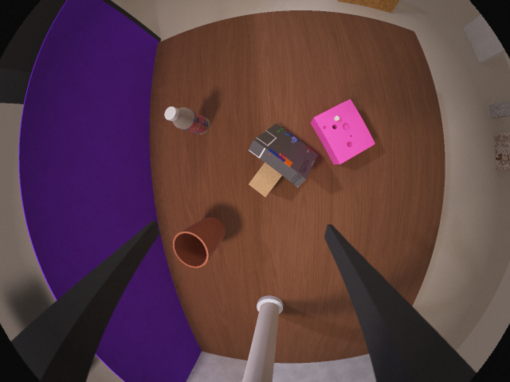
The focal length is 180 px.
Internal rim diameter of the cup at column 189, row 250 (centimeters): 8.8 cm
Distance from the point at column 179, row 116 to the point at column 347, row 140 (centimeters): 37.7 cm
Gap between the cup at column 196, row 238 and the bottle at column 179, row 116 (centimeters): 23.6 cm
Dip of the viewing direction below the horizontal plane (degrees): 77 deg
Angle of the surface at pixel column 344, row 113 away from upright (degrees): 90 deg
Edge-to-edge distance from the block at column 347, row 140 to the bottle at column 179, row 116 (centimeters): 27.4 cm
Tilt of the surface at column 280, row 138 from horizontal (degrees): 54 deg
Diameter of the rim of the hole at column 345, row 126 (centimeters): 1.8 cm
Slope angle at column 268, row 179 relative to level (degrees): 0 deg
